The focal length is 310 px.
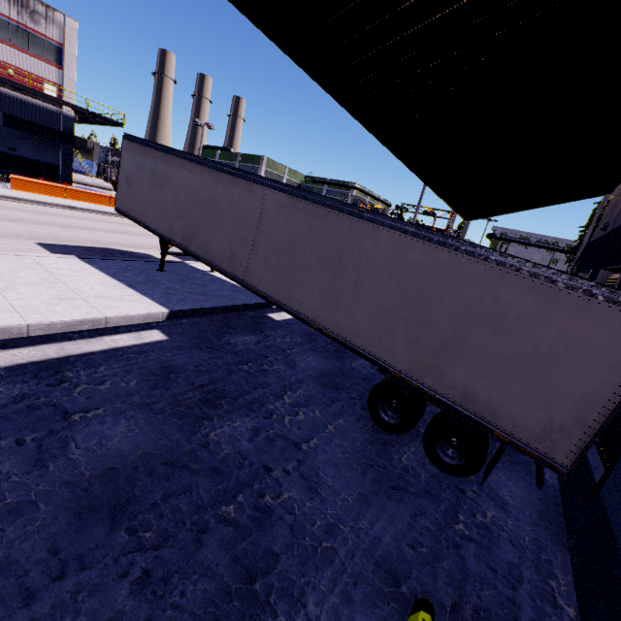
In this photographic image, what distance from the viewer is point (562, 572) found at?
455cm

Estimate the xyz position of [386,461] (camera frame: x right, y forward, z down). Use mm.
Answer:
(1392, 5676, 2758)

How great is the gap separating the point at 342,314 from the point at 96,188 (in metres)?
42.0

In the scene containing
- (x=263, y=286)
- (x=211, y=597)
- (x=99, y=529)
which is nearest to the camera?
(x=211, y=597)

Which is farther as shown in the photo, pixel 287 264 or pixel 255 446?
pixel 287 264

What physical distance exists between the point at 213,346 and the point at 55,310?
127 inches

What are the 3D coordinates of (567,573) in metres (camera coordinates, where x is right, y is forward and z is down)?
(3.77, 4.57, 3.87)

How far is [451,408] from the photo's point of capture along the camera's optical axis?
5633 millimetres

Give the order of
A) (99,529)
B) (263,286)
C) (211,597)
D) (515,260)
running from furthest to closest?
(263,286) → (515,260) → (99,529) → (211,597)

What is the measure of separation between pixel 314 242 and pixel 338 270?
0.89 m

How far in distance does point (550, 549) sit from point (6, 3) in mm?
44291

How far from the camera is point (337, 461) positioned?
5.31 m

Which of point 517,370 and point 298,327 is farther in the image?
point 298,327

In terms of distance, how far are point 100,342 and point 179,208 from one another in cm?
511

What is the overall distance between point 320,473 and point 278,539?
1289 millimetres

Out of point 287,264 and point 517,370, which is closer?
point 517,370

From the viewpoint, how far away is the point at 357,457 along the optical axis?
18.2 ft

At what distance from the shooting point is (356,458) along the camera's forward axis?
5.51m

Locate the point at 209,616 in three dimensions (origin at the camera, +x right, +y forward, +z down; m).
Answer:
(-0.96, 2.94, 2.90)

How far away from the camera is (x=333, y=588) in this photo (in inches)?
137

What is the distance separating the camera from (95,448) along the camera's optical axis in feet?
13.8

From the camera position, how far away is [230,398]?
19.8ft

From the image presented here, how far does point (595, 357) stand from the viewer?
4.48 metres
